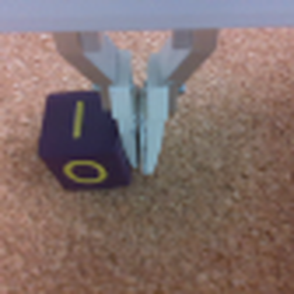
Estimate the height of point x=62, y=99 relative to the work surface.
Point x=62, y=99 is 42 mm above the work surface.
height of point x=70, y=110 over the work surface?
Point x=70, y=110 is 42 mm above the work surface.
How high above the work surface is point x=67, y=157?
Relative to the work surface, the height of point x=67, y=157 is 38 mm.
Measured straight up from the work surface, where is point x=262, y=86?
Point x=262, y=86 is 0 mm above the work surface.
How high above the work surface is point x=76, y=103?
Measured up from the work surface, point x=76, y=103 is at 43 mm.
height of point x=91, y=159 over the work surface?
Point x=91, y=159 is 37 mm above the work surface.
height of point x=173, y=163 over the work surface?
Measured up from the work surface, point x=173, y=163 is at 0 mm.
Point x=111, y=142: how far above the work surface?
Point x=111, y=142 is 42 mm above the work surface.
